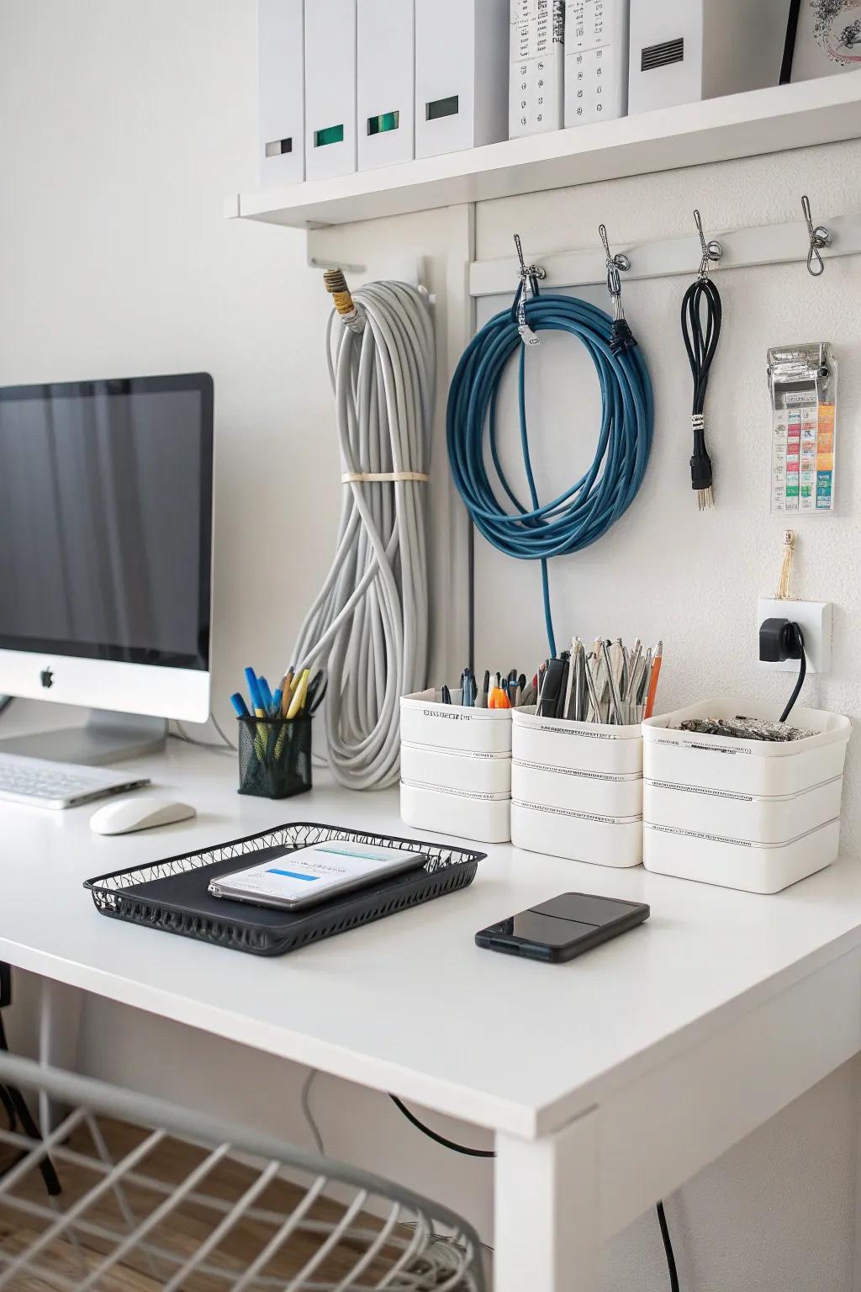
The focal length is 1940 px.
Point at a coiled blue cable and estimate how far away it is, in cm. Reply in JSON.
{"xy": [610, 450], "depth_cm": 208.6}
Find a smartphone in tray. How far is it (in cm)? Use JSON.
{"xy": [313, 872], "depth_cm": 179.4}
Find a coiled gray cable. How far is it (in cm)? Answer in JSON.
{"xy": [376, 534], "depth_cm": 219.9}
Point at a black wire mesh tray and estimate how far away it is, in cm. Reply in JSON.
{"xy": [270, 927], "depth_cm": 168.8}
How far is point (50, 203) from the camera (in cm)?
276.6
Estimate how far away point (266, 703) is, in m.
2.207
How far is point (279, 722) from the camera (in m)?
2.178
